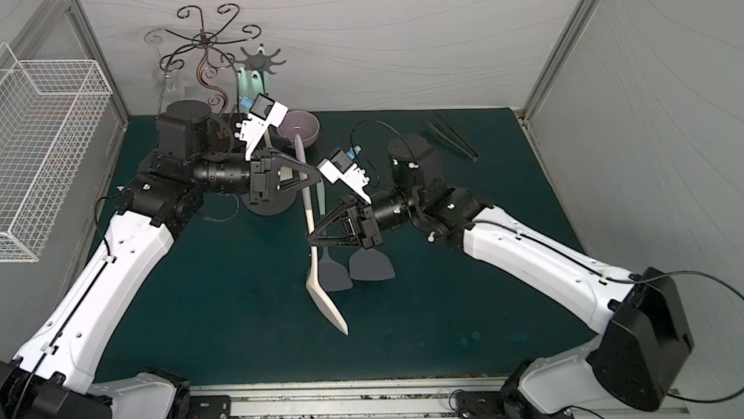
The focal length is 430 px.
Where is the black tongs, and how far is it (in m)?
(463, 147), 1.159 m
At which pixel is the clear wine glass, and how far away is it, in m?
(169, 82), 1.002 m
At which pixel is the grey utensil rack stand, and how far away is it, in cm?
(259, 60), 76.6 cm
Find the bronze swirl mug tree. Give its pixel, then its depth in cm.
(216, 74), 101.7 cm
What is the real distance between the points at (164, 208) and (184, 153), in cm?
7.4
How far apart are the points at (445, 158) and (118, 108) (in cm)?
93.1
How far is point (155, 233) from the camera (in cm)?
48.1
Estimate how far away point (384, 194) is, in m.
0.645
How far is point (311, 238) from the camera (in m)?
0.633
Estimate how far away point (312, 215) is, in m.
0.636
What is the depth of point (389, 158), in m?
0.605
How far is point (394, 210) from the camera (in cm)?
63.0
